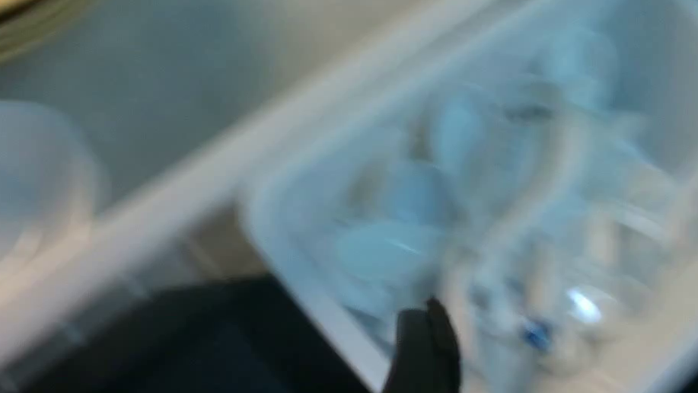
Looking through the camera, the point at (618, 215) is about 434mm away.
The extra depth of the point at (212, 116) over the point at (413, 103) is 100mm.
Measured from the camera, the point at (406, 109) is 355mm away.
